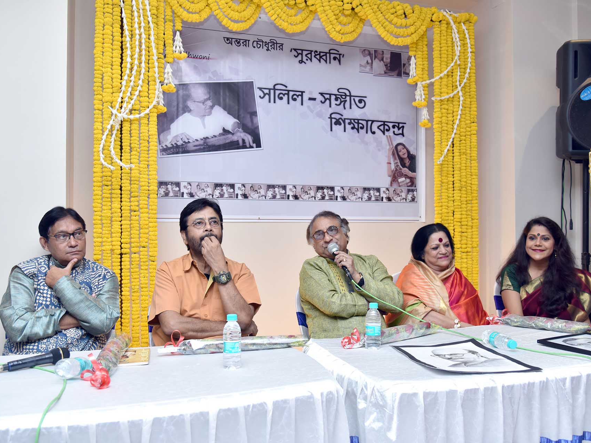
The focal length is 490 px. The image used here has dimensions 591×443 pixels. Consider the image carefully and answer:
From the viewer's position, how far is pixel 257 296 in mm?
2727

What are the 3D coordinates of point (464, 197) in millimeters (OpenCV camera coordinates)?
(1403, -203, 4060)

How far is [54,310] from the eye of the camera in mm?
2256

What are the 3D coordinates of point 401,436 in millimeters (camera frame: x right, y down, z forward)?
(307, 623, 1414)

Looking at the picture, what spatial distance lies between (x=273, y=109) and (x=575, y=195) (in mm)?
2639

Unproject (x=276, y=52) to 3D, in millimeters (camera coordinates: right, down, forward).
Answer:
(-155, -1381, 3994)

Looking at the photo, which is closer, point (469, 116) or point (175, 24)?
point (175, 24)

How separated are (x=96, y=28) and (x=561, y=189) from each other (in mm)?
3779

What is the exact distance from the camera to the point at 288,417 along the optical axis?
1382mm

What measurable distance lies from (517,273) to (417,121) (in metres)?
1.84

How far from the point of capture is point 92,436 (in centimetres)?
123

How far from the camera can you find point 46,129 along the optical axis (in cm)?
279

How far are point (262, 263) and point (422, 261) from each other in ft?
4.63

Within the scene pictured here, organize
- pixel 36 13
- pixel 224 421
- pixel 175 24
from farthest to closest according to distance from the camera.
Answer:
pixel 175 24 → pixel 36 13 → pixel 224 421

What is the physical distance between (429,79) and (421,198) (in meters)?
1.06

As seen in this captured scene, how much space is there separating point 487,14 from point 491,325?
3.08m

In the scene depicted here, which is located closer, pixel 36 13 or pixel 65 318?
pixel 65 318

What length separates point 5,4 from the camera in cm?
277

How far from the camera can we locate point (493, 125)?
424 cm

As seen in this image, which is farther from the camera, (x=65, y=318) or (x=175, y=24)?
(x=175, y=24)

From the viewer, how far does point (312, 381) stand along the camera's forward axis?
147 cm

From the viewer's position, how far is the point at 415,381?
148 centimetres

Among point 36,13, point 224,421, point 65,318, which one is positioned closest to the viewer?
point 224,421
